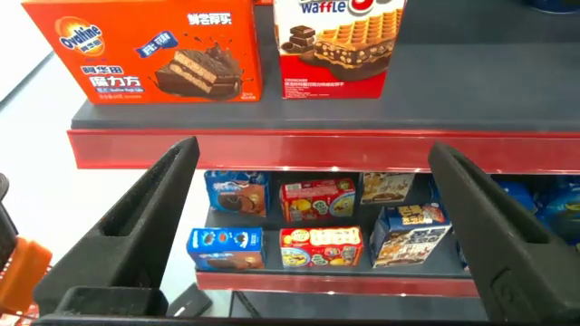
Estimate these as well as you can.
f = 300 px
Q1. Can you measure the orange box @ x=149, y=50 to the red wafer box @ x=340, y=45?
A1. 15.7 cm

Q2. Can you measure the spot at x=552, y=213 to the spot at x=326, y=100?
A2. 54.6 cm

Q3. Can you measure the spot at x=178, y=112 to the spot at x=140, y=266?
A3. 22.7 cm

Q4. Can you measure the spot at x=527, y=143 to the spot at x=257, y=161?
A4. 23.8 cm

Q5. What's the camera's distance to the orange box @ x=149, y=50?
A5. 25.1 cm from the camera.

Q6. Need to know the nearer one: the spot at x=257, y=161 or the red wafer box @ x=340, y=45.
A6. I'd say the red wafer box @ x=340, y=45.

